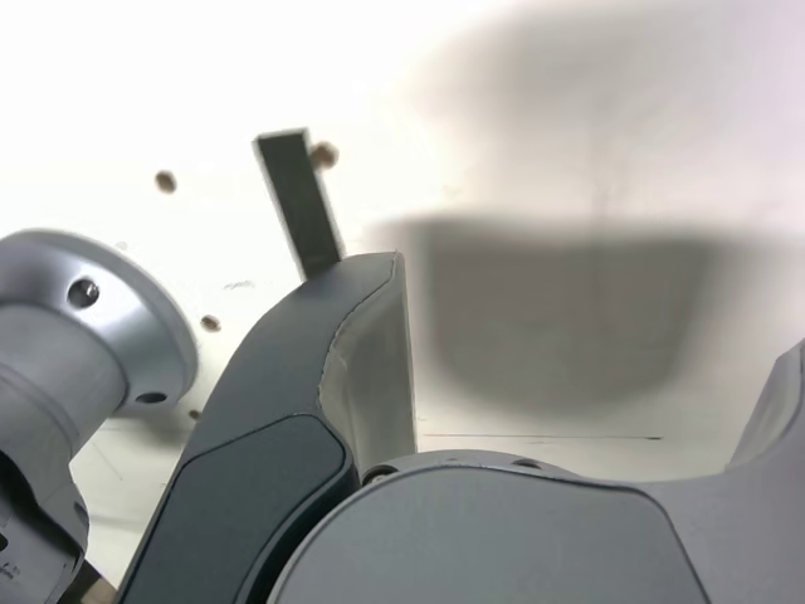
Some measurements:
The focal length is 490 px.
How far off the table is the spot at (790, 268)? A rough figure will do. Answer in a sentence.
Measured up from the table, the spot at (790, 268) is at 0 centimeters.

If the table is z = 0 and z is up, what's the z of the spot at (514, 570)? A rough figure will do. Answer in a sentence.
Relative to the table, the height of the spot at (514, 570) is 13 centimeters.

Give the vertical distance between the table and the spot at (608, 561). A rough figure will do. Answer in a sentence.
Measured up from the table, the spot at (608, 561) is at 13 centimeters.

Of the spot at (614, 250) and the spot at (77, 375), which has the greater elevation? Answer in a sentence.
The one that's higher is the spot at (77, 375).

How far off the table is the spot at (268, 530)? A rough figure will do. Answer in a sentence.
Relative to the table, the height of the spot at (268, 530) is 13 centimeters.

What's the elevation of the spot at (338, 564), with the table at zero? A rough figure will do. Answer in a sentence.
Measured up from the table, the spot at (338, 564) is at 13 centimeters.

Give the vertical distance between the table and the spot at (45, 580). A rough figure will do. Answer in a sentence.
Relative to the table, the height of the spot at (45, 580) is 9 centimeters.

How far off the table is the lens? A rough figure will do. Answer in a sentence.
The camera is 16 centimeters above the table.

